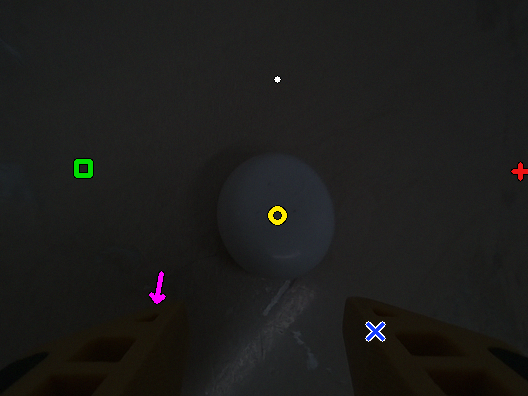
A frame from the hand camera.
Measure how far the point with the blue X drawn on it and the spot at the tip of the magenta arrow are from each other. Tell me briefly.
Roughly 7.5 cm.
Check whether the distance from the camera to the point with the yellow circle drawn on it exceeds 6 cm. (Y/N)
Y
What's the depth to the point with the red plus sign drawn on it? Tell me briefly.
I'd say 26.2 cm.
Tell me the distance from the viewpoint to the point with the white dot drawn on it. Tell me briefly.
I'd say 15.6 cm.
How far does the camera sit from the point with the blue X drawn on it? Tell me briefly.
6.8 cm, roughly.
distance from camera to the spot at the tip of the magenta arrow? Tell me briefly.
Around 11.1 cm.
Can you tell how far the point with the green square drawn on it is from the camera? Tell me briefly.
I'd say 10.8 cm.
